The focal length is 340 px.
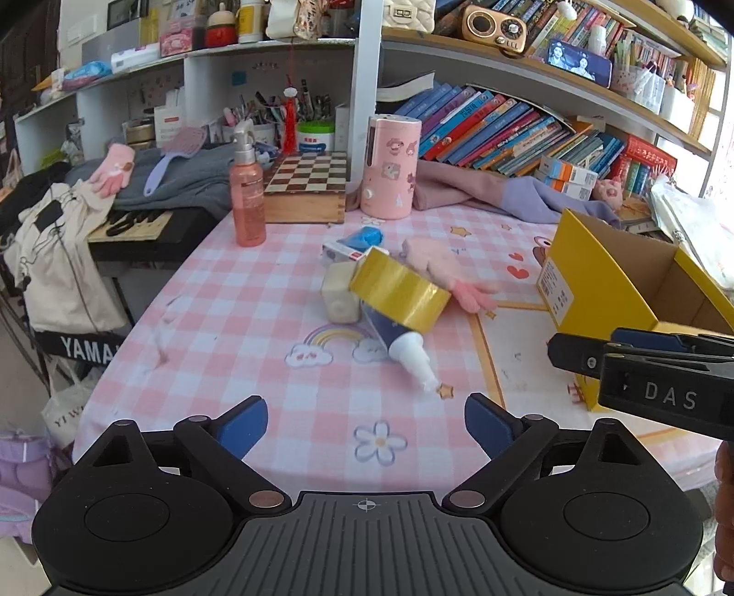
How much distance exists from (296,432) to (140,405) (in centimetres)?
14.2

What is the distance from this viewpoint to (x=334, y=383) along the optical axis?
283mm

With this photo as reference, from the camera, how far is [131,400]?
24.1cm

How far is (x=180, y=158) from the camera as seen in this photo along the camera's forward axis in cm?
54.4

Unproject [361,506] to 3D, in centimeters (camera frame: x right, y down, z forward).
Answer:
(-0.1, 3.6, 5.9)

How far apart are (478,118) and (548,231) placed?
293mm

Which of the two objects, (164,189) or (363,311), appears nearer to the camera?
(363,311)

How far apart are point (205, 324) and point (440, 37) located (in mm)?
626

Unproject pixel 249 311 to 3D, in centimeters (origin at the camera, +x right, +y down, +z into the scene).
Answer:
(-12.4, -0.5, 34.2)

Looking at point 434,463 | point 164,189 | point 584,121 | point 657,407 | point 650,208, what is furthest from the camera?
point 584,121

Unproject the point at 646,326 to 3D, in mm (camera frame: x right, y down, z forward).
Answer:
(221, 8, 207)

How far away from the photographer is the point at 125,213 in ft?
1.569

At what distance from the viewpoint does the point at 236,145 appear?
35.7cm

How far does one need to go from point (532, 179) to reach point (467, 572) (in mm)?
727

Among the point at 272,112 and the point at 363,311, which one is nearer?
the point at 363,311

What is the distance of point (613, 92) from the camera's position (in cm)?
47.7

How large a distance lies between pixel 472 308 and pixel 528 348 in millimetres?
80

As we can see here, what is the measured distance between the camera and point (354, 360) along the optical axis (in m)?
0.304

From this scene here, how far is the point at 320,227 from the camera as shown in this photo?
49.7 cm

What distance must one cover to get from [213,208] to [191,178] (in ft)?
0.253

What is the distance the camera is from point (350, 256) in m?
0.382

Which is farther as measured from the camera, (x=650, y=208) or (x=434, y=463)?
(x=650, y=208)

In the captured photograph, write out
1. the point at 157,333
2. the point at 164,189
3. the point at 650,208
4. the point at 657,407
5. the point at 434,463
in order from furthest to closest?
1. the point at 650,208
2. the point at 164,189
3. the point at 157,333
4. the point at 434,463
5. the point at 657,407
